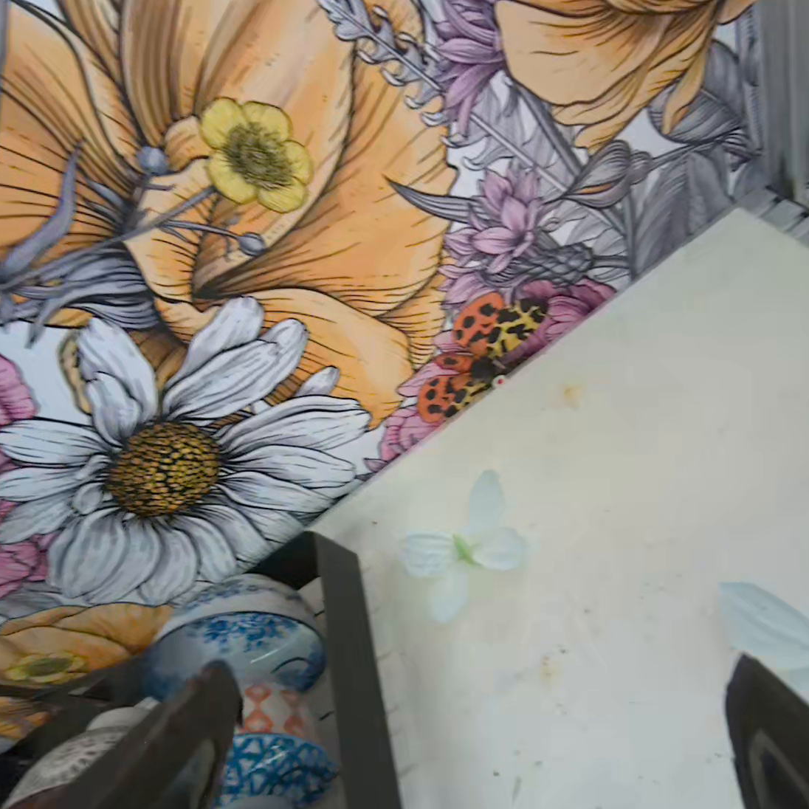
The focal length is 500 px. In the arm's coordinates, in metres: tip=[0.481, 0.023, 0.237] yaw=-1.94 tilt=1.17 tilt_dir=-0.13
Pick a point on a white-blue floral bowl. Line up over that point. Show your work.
White-blue floral bowl: at (259, 649)
Where the gripper would land: (686, 756)
Error right in the picture ≈ -0.291 m
Error up in the picture ≈ 0.072 m
Picture right, in the arm's axes = (cos(yaw), sin(yaw)) = (cos(-1.94), sin(-1.94)) = (-0.361, -0.933)
Picture up, in the arm's axes = (-sin(yaw), cos(yaw)) = (0.933, -0.361)
Move = error right × picture right + error up × picture up = -0.291 × (-0.361, -0.933) + 0.072 × (0.933, -0.361) = (0.172, 0.246) m
Target = tip + move = (0.481, 0.023) + (0.172, 0.246) = (0.653, 0.269) m
Distance to move = √(0.172² + 0.246²) = 0.300 m
Lined up to begin with (within 0.02 m)? 0.300 ≥ 0.02, so no
